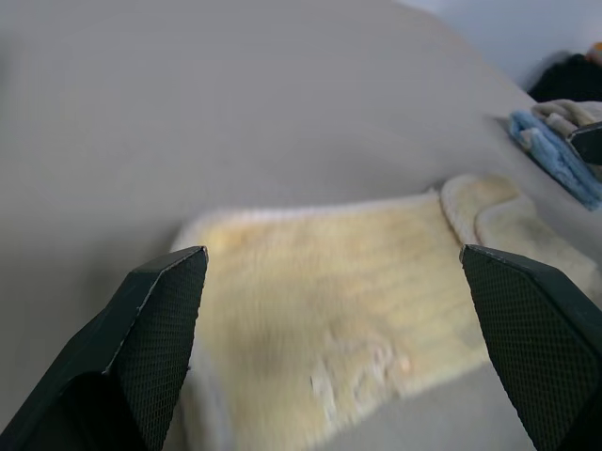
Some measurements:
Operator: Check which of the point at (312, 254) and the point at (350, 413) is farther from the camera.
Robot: Of the point at (312, 254) and the point at (350, 413), the camera is farther from the point at (312, 254).
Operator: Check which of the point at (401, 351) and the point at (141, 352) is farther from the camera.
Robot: Of the point at (401, 351) and the point at (141, 352), the camera is farther from the point at (401, 351).
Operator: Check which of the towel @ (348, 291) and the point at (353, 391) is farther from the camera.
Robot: Of the towel @ (348, 291) and the point at (353, 391), the camera is farther from the towel @ (348, 291).
